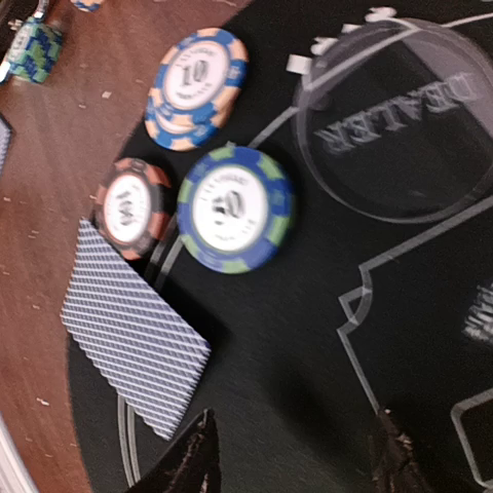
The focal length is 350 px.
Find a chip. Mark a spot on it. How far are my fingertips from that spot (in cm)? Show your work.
Where the fingertips would meet: at (298, 430), depth ≈ 9.2 cm
Chip: at (236, 199), depth ≈ 10.5 cm
Ahead = object depth - fingertip depth = 10.5 - 9.2 = 1.3 cm
Right of the fingertips ≈ -1.9 cm
Down from the fingertips ≈ -6.8 cm
Total distance = sqrt(ahead^2 + right^2 + down^2) = sqrt(1.3^2 + (-1.9)^2 + (-6.8)^2) = 7.2 cm
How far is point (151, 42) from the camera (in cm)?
13.6
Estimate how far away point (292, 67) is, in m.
0.106
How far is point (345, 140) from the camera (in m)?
0.098
